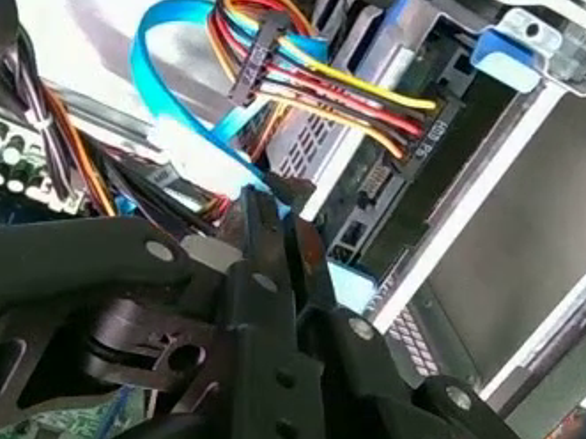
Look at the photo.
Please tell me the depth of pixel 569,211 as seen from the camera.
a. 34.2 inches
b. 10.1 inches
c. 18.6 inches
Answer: b. 10.1 inches
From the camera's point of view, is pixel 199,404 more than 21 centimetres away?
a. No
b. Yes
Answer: a. No
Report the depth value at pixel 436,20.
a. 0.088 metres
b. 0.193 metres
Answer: b. 0.193 metres
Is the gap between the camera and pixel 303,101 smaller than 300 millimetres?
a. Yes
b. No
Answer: a. Yes
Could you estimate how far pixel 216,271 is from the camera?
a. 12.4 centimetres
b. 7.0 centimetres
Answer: a. 12.4 centimetres
